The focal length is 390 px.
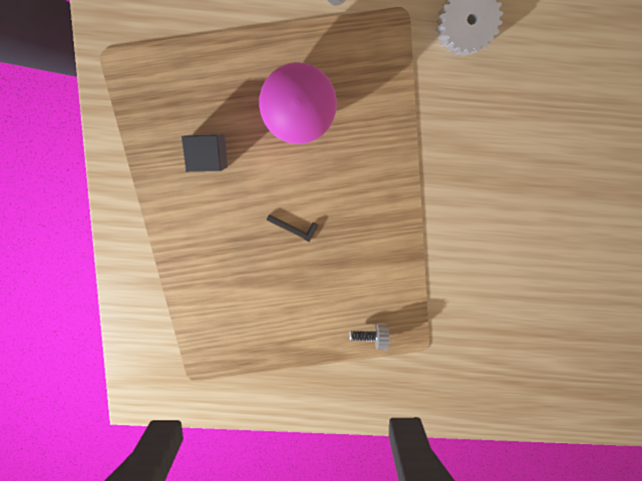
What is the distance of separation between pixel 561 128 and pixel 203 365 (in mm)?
456

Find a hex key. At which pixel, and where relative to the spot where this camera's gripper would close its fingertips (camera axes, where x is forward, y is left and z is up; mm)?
(293,228), offset (291, 19, 63)

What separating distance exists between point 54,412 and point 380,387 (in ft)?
3.877

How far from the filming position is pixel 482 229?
0.413 meters

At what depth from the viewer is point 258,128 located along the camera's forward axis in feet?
1.229

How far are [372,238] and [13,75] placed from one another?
0.993 meters

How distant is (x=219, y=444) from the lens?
4.040ft

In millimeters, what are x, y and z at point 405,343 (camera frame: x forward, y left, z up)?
(448, -97, -118)

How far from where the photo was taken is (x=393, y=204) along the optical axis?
40.0cm

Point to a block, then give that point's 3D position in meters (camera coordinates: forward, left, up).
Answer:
[205, 152], at (0.349, 0.104, 0.079)

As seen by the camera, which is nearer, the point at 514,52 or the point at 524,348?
the point at 514,52

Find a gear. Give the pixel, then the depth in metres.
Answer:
[464, 32], 0.341 metres

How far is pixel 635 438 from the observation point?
501mm

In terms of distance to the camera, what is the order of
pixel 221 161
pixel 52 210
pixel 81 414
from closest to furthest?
pixel 221 161 → pixel 52 210 → pixel 81 414

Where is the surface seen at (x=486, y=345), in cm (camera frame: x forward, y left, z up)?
(45.4, -19.2, -12.2)

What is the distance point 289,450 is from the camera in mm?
1246

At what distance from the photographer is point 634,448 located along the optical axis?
4.215 feet

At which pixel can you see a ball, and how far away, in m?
(298,102), 0.306 m

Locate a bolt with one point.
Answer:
(373, 335)

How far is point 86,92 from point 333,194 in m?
0.251

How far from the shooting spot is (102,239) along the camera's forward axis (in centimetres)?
40.4

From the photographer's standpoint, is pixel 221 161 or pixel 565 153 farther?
pixel 565 153
